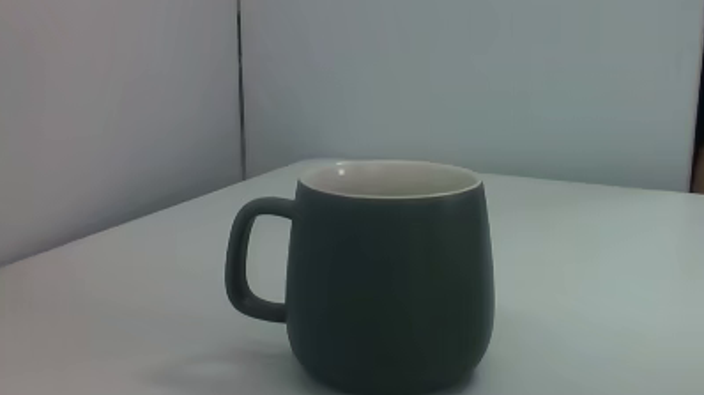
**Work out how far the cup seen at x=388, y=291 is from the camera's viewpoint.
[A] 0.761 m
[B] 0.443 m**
[B]

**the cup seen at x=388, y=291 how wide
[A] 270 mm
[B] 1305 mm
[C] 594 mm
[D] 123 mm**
[D]

